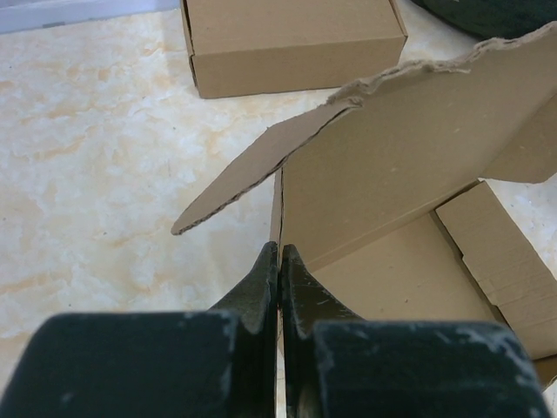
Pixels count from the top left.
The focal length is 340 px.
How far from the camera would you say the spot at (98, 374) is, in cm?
I'd say 3.0 cm.
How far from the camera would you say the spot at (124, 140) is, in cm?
I'd say 39.4 cm.
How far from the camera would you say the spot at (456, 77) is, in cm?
I'd say 16.9 cm.
